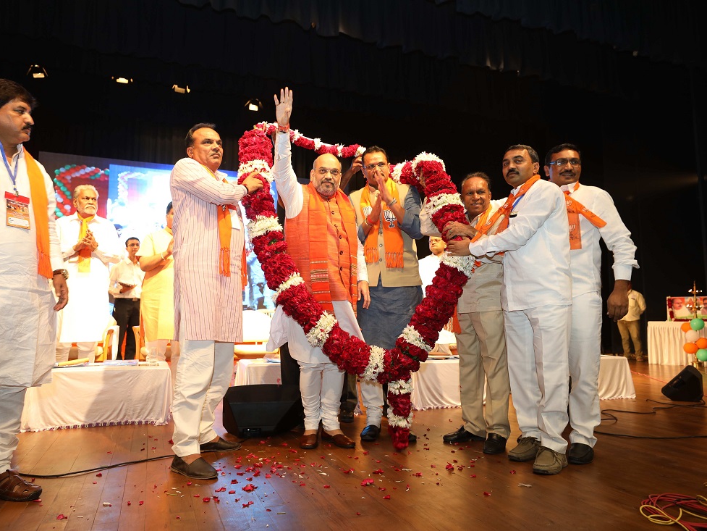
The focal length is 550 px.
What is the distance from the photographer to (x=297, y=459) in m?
3.33

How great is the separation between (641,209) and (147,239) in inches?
420

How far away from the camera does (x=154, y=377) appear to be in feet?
15.1

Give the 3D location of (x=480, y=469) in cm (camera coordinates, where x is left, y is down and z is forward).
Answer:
(-71, 115, 308)

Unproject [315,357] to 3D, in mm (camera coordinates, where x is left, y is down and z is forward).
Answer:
(261, 636, 3772)

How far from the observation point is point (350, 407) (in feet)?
15.7

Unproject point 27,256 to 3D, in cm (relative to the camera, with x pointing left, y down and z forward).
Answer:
(162, -5, 268)

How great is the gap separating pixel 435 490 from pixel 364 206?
239 centimetres

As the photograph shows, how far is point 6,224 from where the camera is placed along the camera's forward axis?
263 cm

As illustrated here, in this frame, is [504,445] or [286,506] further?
[504,445]

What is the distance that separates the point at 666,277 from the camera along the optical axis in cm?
1175

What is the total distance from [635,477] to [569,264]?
1235mm

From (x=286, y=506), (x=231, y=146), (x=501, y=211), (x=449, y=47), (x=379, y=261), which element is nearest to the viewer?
(x=286, y=506)

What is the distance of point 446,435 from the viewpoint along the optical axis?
3.91m

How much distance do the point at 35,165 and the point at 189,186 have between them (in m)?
0.82

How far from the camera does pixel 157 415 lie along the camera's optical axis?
15.2 ft

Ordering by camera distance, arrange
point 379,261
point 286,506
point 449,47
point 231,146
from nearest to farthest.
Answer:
point 286,506 → point 379,261 → point 449,47 → point 231,146

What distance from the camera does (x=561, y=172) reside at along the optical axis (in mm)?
3820

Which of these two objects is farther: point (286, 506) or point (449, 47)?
point (449, 47)

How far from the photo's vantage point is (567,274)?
3255 millimetres

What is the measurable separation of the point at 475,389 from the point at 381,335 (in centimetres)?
78

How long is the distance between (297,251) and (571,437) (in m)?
2.17

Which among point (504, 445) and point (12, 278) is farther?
point (504, 445)
